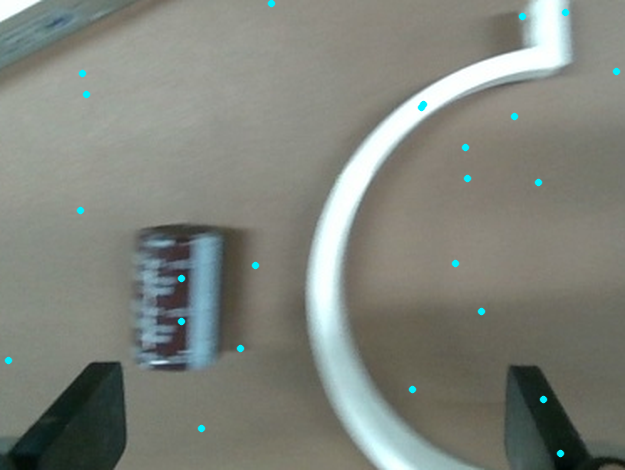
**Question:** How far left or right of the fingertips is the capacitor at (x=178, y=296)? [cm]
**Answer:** 4.9 to the left

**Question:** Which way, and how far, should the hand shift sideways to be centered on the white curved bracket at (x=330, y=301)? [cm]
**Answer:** 0.2 to the right

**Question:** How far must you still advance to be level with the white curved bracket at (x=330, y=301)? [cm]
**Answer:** 5.6

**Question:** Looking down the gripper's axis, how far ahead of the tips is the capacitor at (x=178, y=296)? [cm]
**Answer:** 5.5

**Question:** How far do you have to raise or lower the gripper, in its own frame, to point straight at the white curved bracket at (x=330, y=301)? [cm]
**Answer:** 0.8 up

